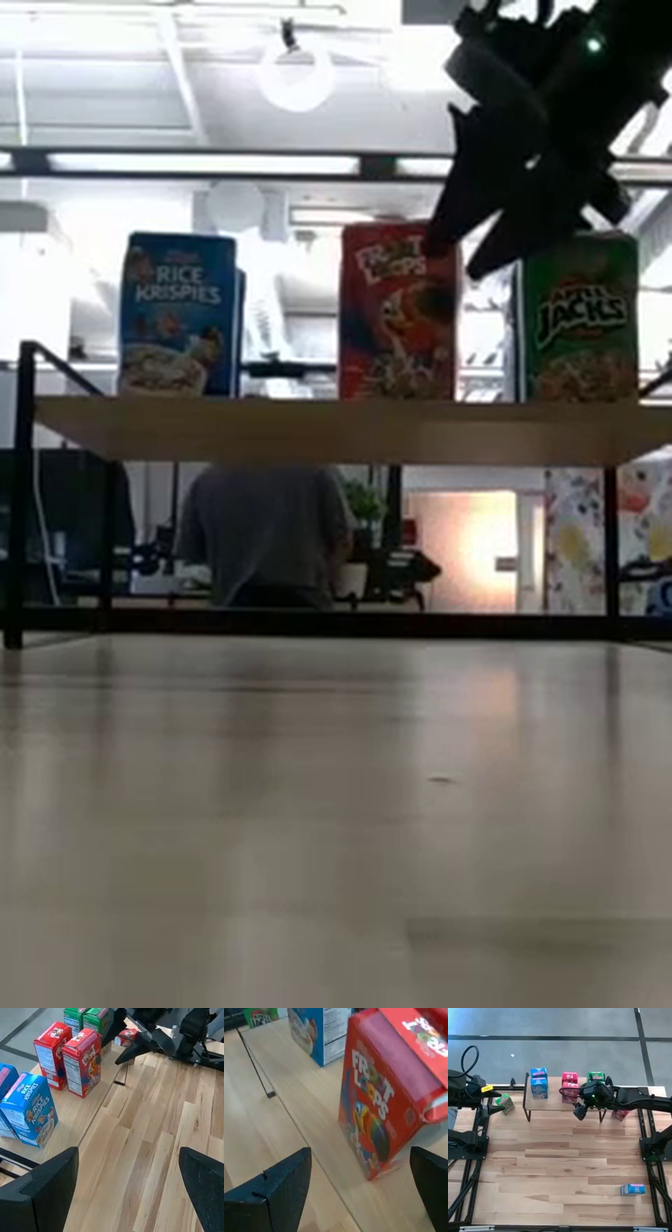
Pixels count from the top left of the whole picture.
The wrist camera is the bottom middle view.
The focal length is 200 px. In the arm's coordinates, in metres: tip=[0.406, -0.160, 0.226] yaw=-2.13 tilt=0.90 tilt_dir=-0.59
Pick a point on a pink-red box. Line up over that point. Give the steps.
Pink-red box: pixel (385, 1101)
Going straight down, the gripper lands at: (351, 1189)
Offset right in the image ~ 0.012 m
Offset up in the image ~ 0.025 m
Image right, in the arm's axes = (cos(yaw), sin(yaw)) = (cos(-2.13), sin(-2.13)) = (-0.531, -0.848)
Image up, in the arm's axes = (-sin(yaw), cos(yaw)) = (0.848, -0.531)
Move = offset right * image right + offset up * image up = 0.012 * (-0.531, -0.848) + 0.025 * (0.848, -0.531) = (0.015, -0.023) m
New position = tip + move = (0.406, -0.160) + (0.015, -0.023) = (0.421, -0.183) m
Distance to move = sqrt(0.015**2 + (-0.023)**2) = 0.027 m
Lined up to begin with (within 0.02 m)? 0.027 >= 0.02, so no
